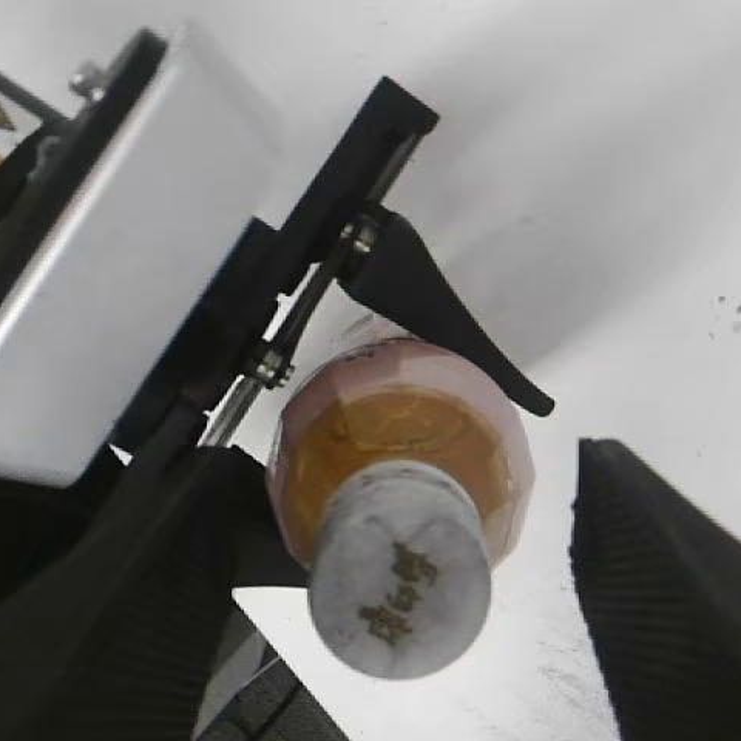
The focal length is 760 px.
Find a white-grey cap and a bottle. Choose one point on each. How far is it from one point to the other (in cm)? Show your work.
White-grey cap: at (400, 582), depth ~ 11.6 cm
Bottle: at (400, 470), depth ~ 12.8 cm
Difference across the image ~ 1.5 cm
Depth difference = 12.8 - 11.6 = 1.2 cm
Straight-line distance = sqrt(difference across the image**2 + depth difference**2) = sqrt(1.5**2 + 1.2**2) = 1.9 cm
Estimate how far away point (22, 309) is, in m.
0.103
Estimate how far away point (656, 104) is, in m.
0.318
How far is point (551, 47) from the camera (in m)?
0.317
